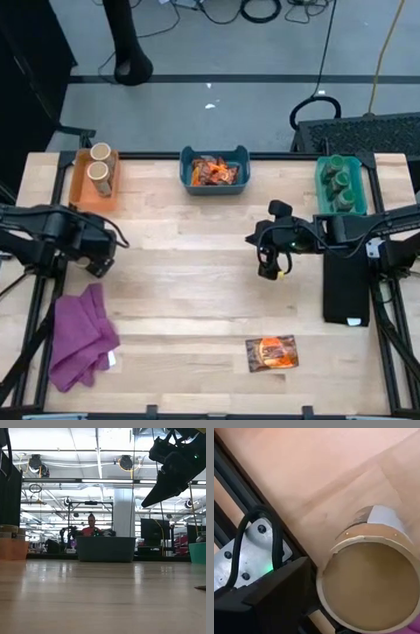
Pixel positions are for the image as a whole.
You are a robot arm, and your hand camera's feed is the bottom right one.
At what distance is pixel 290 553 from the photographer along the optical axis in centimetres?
21.2

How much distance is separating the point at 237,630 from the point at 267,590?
1.7 cm

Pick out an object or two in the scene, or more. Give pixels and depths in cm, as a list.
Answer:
- tan jar (371, 576): 10.1 cm

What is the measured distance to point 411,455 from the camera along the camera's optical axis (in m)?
0.17

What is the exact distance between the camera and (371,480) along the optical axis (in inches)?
7.52

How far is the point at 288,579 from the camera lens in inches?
3.30

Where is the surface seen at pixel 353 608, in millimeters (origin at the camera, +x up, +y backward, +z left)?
(-43, -108, -21)

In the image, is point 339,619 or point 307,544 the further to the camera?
point 307,544

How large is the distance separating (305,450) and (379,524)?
132 mm

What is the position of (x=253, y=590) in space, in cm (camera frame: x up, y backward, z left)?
(-2.1, -7.2, 2.1)

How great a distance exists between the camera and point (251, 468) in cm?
23.0

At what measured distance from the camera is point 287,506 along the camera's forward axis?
0.753 feet

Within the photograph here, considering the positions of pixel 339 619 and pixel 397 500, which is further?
pixel 397 500

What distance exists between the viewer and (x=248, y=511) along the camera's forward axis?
21.6 cm

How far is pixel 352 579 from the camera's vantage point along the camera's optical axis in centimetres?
10.5

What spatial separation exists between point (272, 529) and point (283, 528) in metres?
0.05

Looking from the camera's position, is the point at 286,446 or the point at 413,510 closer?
the point at 413,510

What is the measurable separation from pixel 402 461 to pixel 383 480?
0.98 inches
